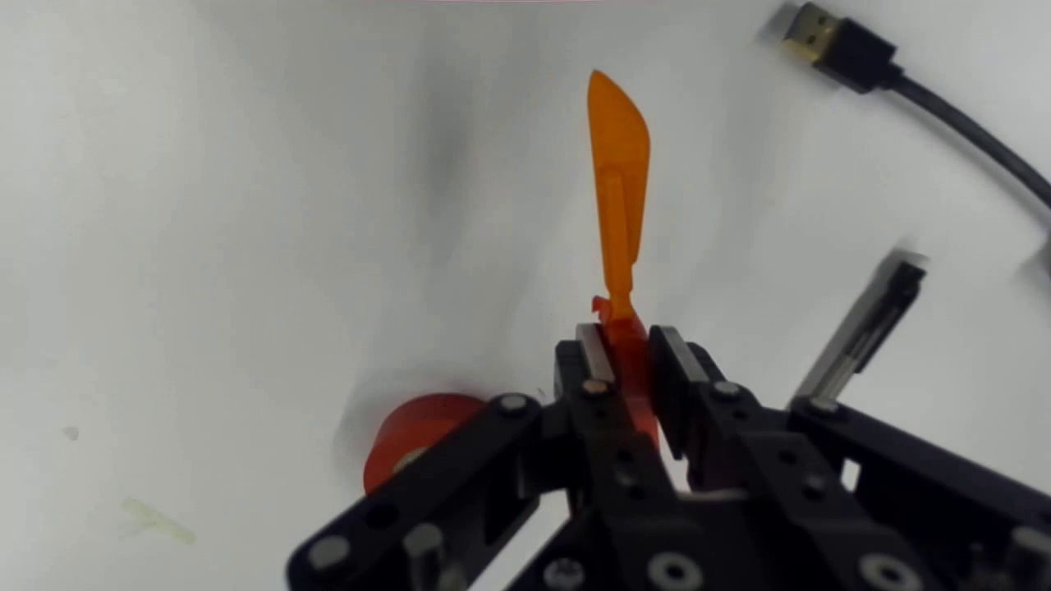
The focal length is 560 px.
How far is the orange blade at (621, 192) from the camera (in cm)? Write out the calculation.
Actual size ~ 1.4 cm
Edge pixels: (597, 195), (645, 191)
Size in the image = sqrt((645 - 597)**2 + (195 - 191)**2) = 48 px
Depth = focal length * actual size / size in the image = 560 * 1.4 / 48 = 16.3 cm
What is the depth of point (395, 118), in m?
0.186
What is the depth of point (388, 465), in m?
0.224
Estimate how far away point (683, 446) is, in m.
0.136
